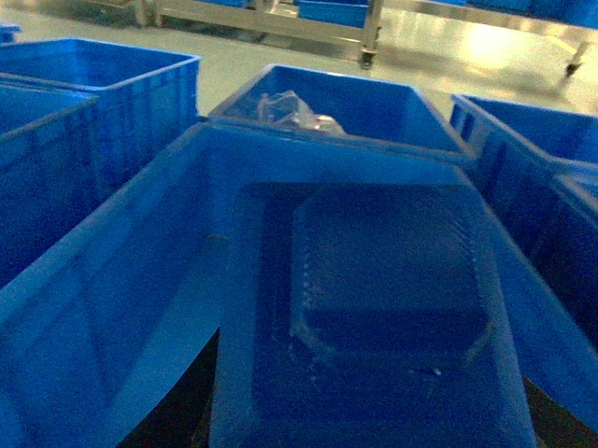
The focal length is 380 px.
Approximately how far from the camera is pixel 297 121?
2.154 ft

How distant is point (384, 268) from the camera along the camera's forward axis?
0.208 feet

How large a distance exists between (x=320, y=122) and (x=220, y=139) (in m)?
0.39

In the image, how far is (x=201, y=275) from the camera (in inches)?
17.72

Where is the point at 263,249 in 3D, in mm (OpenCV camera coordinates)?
(-7, 3, 64)

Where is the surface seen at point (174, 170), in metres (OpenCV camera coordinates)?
(-0.128, -0.061, 0.362)

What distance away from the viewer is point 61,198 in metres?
0.45

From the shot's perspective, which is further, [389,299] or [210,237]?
[210,237]

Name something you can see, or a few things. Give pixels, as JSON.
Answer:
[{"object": "blue bin", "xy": [112, 281]}]

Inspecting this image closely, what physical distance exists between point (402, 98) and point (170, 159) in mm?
658

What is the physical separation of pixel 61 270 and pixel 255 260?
19.7 cm

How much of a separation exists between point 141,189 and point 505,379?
295mm

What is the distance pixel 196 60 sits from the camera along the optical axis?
2.785 feet

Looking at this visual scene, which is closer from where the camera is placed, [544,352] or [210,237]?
[544,352]

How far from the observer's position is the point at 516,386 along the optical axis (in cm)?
6.0

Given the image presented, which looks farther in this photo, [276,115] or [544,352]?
[276,115]

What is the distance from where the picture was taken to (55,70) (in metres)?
0.82

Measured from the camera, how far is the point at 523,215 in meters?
0.53
